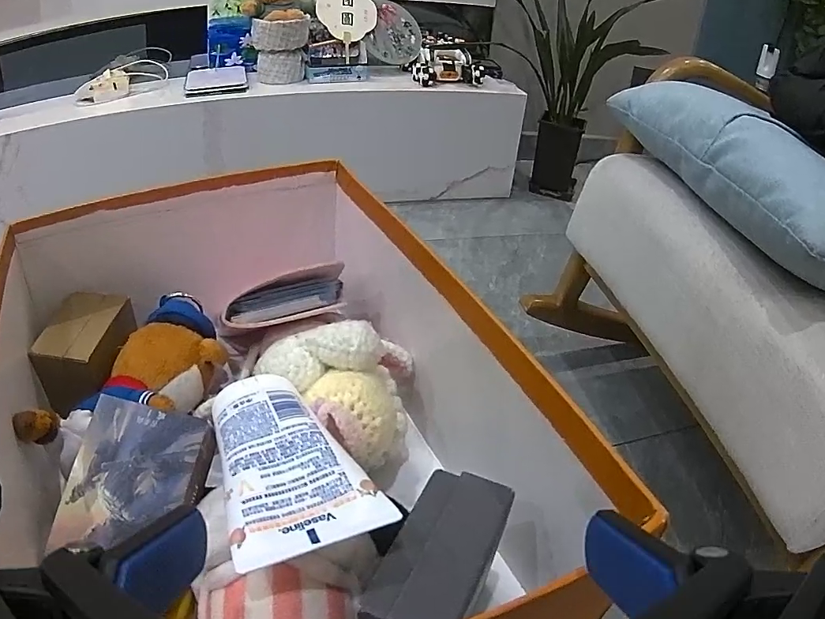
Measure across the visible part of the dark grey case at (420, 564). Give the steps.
Physical span ≈ 3.5 cm
Endpoints: (390, 546), (476, 598)
Span in the image = √((476 − 390)² + (598 − 546)²) = 100 px
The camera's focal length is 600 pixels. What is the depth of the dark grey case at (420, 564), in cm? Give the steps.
Distance = focal length × physical span ÷ span in the image = 600 × 3.5 ÷ 100 = 21.0 cm
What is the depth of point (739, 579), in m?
0.073
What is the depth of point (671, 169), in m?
0.672
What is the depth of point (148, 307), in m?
0.362
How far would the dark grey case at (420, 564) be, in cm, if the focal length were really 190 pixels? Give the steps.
Distance = focal length × physical span ÷ span in the image = 190 × 3.5 ÷ 100 = 6.7 cm
